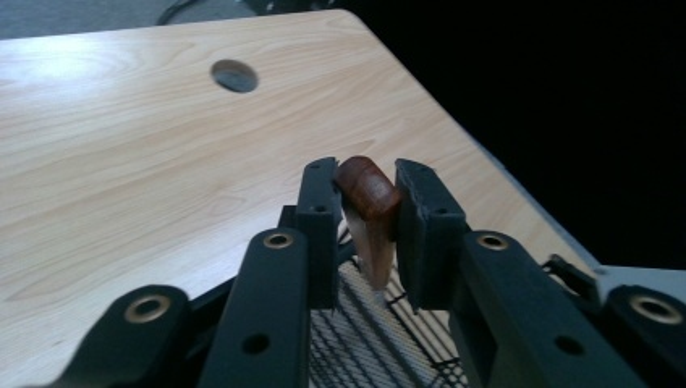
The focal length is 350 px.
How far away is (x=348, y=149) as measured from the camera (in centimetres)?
37.9

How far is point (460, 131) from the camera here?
48.1cm

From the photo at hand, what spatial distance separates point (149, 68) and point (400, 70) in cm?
32.2

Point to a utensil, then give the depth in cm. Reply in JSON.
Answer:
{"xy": [368, 194], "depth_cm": 9.6}

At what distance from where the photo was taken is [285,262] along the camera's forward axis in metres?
0.069

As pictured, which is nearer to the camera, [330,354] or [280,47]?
[330,354]

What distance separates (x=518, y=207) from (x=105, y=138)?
17.74 inches

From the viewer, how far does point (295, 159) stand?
0.343m

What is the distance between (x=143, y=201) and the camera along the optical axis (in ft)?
0.870

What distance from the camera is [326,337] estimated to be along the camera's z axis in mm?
255

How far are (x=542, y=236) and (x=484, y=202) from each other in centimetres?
8.9

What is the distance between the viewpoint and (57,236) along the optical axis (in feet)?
0.758

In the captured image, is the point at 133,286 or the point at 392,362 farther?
the point at 392,362

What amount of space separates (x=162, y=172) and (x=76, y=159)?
0.059m

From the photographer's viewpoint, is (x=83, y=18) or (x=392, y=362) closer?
(x=392, y=362)

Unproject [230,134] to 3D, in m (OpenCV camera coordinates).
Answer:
(-0.106, -0.056, 0.329)

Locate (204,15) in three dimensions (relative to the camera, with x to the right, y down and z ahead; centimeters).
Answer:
(-56.1, -72.7, 141.5)

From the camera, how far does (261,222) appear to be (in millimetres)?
294
